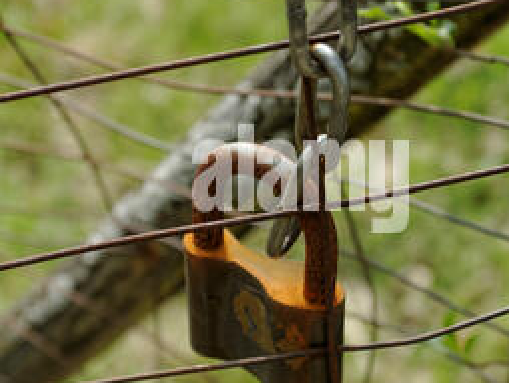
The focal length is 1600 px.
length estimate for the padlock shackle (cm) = 5
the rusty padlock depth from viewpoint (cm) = 46
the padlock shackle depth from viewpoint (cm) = 43
